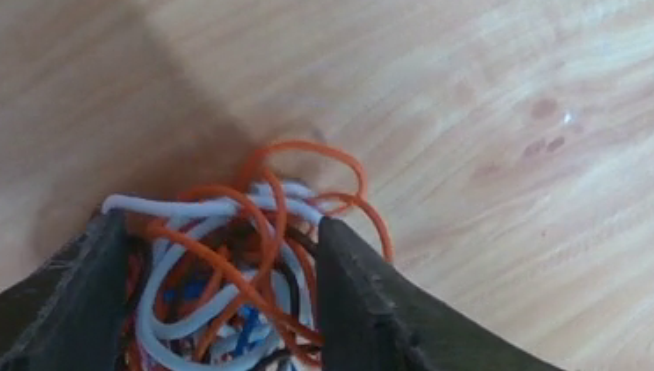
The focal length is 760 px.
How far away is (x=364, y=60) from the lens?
0.155m

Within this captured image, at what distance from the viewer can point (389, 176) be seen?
17.5 cm

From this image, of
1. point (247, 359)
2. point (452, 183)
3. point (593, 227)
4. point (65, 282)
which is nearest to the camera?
point (65, 282)

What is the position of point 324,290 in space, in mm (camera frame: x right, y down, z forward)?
(-1, 14, 105)

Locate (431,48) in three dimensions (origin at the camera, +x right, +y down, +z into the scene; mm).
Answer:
(21, -28, 157)

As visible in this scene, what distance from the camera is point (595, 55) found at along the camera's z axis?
0.170m

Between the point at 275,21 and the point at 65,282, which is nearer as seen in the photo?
the point at 65,282

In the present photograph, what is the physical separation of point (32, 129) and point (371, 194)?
0.251 feet

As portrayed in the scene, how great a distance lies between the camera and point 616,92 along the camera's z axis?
0.178 meters

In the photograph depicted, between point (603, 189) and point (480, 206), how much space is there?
0.032m

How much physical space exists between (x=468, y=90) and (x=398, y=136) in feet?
0.058

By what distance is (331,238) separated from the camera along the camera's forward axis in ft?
0.446

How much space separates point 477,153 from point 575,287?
6.2cm

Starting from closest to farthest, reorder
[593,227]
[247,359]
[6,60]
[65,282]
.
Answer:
[65,282]
[6,60]
[247,359]
[593,227]

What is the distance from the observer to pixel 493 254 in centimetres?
20.0

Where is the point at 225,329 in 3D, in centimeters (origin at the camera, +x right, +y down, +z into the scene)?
(-2.1, 2.9, 15.6)

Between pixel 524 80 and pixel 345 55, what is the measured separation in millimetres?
42

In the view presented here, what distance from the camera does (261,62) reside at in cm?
14.8

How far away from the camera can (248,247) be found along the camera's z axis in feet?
0.522

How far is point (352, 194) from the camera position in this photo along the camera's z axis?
0.576 feet

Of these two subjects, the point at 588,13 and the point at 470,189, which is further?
the point at 470,189

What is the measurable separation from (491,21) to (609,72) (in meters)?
0.034

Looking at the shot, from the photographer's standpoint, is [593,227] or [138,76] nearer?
[138,76]
